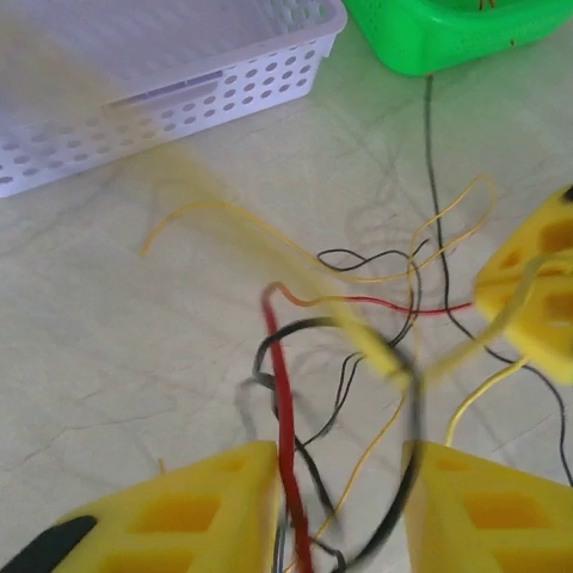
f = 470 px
Is the strip of image to the left of the green basket seen at (418, 36) narrower than the strip to its right?
1) yes 2) no
2
Which way, right or left, should the robot turn its wrist to bring the green basket seen at (418, 36) to the middle of the picture?
1) right 2) left
1
